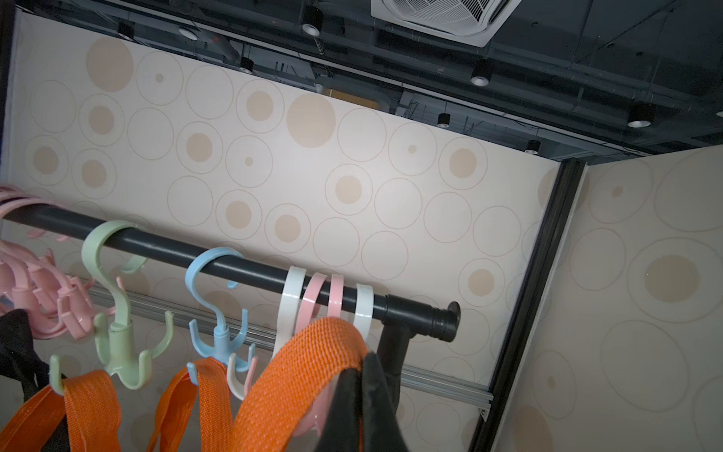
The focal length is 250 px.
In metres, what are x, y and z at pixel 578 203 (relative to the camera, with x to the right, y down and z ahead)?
(0.441, -0.038, 0.509)

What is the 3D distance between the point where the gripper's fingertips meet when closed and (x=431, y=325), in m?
0.121

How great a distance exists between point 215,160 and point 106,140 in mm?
243

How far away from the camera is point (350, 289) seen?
0.203 meters

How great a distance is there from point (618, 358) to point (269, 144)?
2.268 feet

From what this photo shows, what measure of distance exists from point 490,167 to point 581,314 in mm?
300

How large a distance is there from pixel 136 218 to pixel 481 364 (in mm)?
850

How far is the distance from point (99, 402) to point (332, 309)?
194 mm

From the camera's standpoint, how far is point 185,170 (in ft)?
1.815

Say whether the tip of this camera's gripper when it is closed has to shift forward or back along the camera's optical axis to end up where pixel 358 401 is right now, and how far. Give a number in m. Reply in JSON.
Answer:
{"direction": "back", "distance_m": 0.024}

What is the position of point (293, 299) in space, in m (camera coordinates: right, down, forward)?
(-0.050, 0.053, 0.190)

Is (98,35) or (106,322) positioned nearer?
(106,322)

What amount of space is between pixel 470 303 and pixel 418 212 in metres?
0.228

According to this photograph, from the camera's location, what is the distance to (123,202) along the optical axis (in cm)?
56.4

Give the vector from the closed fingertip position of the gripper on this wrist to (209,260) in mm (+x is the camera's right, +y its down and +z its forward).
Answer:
(-117, -25, 100)

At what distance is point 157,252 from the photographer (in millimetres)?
198

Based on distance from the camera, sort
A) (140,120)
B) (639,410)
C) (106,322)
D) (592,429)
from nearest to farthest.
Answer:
(106,322)
(639,410)
(592,429)
(140,120)

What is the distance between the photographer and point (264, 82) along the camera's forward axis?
1.737ft

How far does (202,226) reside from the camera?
567mm

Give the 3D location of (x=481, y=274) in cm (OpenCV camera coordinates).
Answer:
(27.3, 10.6, 56.7)

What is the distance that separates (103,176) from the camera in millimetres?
559

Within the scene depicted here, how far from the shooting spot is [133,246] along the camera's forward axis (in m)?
0.196

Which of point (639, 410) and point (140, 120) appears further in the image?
point (140, 120)

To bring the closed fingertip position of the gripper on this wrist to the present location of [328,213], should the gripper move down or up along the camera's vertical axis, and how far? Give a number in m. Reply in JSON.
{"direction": "up", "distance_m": 0.073}

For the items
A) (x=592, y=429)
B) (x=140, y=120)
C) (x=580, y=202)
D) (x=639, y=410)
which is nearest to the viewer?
(x=639, y=410)

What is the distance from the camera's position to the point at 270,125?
1.767ft
